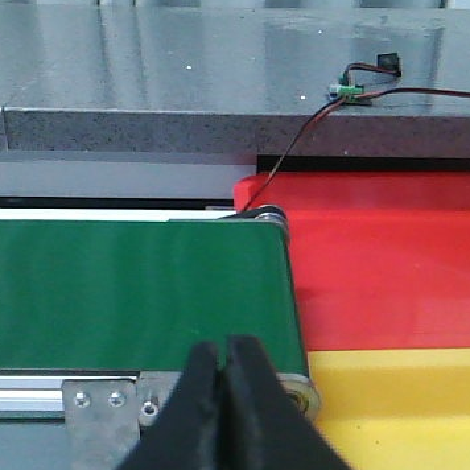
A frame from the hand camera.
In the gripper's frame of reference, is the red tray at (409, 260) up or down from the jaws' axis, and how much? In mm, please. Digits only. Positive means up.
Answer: -146
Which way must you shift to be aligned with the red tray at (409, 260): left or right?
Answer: right
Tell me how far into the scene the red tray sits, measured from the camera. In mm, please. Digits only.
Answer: 517
